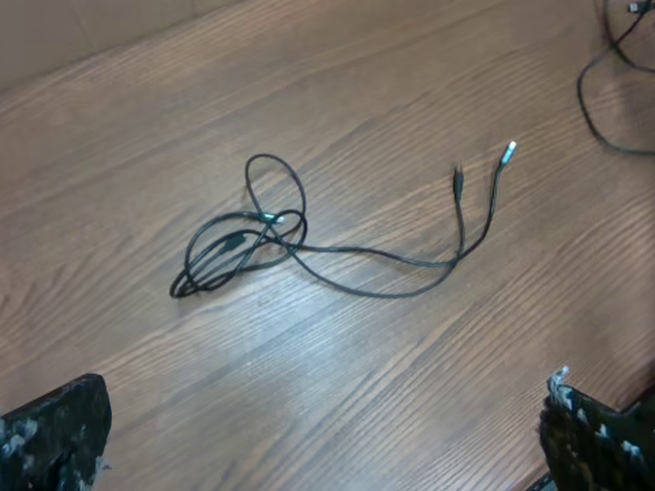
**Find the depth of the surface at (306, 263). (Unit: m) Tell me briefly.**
The z-distance from the camera to the surface at (306, 263) is 0.548 metres.

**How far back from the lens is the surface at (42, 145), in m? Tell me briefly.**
From the lens, the surface at (42, 145) is about 0.553 metres away.

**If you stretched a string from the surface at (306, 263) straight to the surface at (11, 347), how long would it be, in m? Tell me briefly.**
The 3D distance between the surface at (306, 263) and the surface at (11, 347) comes to 0.337 metres.

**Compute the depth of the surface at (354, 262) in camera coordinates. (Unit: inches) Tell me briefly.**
The distance between the lens and the surface at (354, 262) is 21.8 inches.

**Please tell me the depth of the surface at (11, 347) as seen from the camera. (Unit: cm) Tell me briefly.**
The camera is separated from the surface at (11, 347) by 48.2 centimetres.

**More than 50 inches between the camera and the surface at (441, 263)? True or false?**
False.

